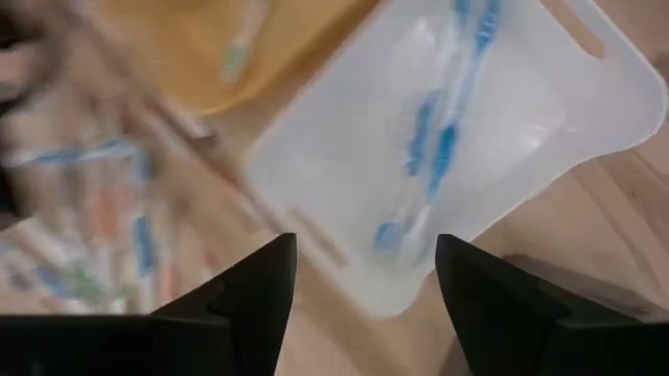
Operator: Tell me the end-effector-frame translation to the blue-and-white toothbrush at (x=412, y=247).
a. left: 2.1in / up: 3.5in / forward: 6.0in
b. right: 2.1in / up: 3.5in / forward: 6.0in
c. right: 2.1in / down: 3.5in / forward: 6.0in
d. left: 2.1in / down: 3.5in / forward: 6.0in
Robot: c
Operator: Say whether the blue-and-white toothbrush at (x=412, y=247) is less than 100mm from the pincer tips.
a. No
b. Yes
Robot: a
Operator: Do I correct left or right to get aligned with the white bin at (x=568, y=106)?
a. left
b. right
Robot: b
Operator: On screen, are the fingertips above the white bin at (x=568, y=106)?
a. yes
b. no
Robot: b
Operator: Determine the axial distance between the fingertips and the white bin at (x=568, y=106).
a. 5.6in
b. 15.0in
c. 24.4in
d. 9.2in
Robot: a
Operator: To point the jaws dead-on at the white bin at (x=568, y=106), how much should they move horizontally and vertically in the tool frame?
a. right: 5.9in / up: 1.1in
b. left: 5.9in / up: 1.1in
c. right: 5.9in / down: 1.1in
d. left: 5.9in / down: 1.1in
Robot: a
